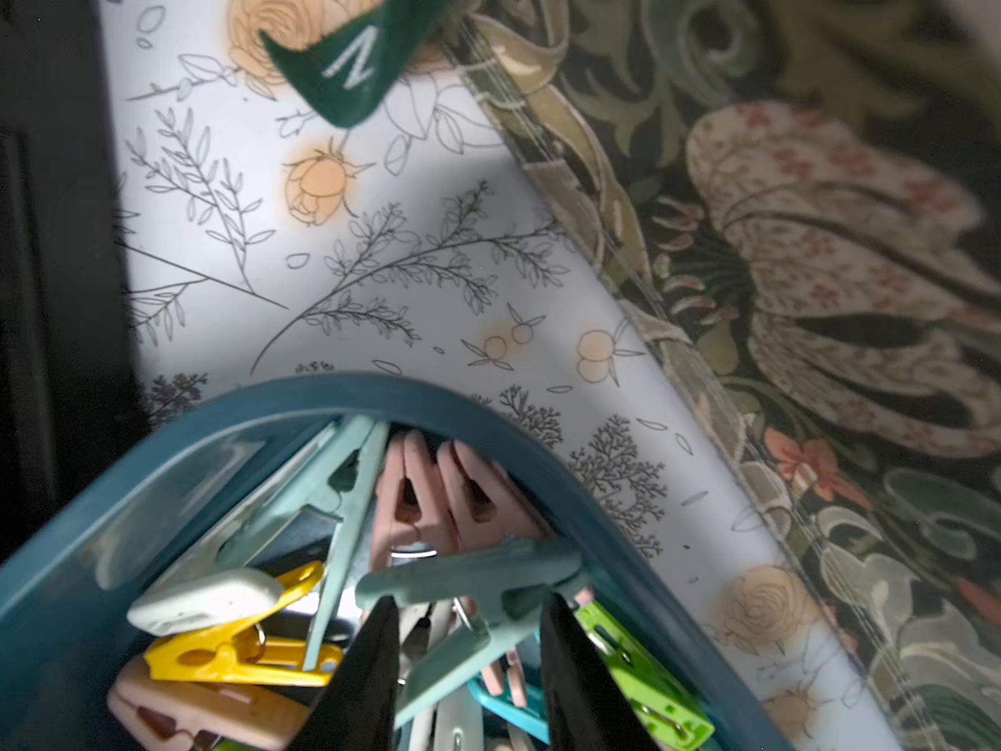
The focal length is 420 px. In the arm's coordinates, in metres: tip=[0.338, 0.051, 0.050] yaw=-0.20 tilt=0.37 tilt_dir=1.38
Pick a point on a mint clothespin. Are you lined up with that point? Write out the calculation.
Mint clothespin: pixel (469, 571)
Spot straight below the gripper: (467, 601)
Offset right in the picture: about 0.001 m
Offset up in the picture: about 0.007 m
Picture right, in the arm's axes = (cos(yaw), sin(yaw)) = (cos(-0.20), sin(-0.20)) = (0.980, -0.199)
Picture up, in the arm's axes = (-sin(yaw), cos(yaw)) = (0.199, 0.980)
Move = offset right * picture right + offset up * picture up = 0.001 * (0.980, -0.199) + 0.007 * (0.199, 0.980) = (0.002, 0.007) m
Goal = tip + move = (0.338, 0.051) + (0.002, 0.007) = (0.340, 0.058) m
Length of the move = sqrt(0.002^2 + 0.007^2) = 0.007 m
Lined up (within 0.02 m)? 0.007 < 0.02, so yes
